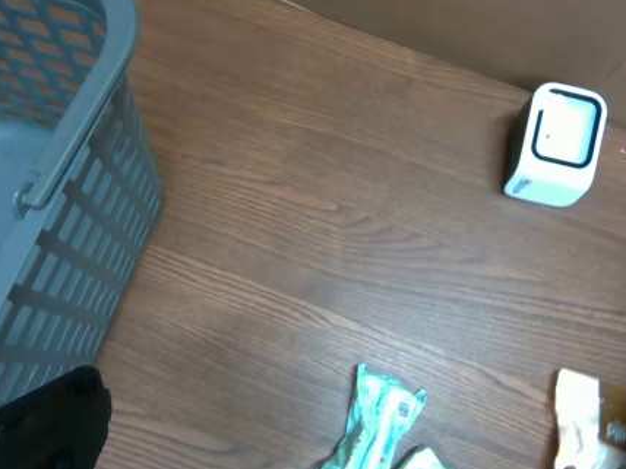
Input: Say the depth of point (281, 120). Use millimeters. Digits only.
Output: 601
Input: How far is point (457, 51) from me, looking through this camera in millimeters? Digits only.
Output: 628
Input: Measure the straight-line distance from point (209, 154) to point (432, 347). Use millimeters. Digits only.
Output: 345
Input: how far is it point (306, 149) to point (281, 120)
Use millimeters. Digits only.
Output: 51
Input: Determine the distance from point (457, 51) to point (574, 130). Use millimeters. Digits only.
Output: 196
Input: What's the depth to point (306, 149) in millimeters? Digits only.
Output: 590
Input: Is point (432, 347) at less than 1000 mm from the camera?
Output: Yes.
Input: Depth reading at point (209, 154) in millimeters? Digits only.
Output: 584
